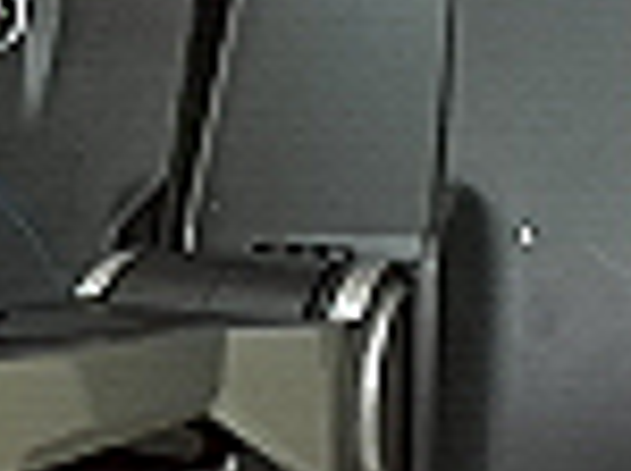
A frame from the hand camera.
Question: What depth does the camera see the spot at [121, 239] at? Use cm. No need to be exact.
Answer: That's 53cm.

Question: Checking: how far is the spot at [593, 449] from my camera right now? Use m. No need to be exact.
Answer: I'd say 0.40m.

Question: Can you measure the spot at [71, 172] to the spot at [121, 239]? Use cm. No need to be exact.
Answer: About 8cm, straight-line.

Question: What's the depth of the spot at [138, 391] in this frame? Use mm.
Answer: Roughly 239mm.

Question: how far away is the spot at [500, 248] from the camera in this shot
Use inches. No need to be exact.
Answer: That's 17in.

